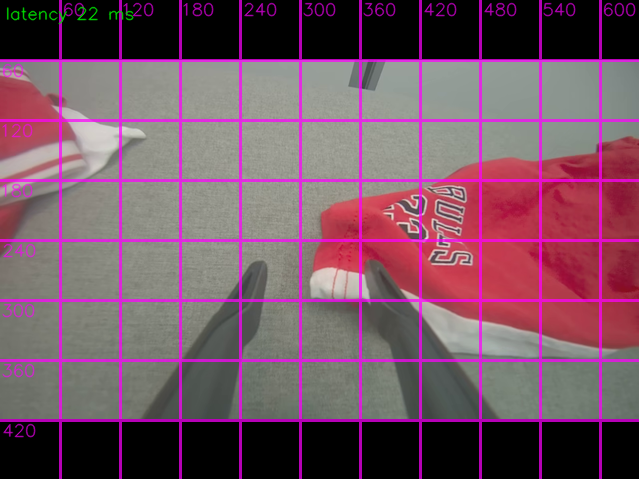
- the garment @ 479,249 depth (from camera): 155 mm
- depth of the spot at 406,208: 145 mm
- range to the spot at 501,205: 166 mm
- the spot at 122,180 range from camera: 162 mm
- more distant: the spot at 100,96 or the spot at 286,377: The spot at 100,96
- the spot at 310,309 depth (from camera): 138 mm
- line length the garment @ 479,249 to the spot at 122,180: 243 mm
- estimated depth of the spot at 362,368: 129 mm
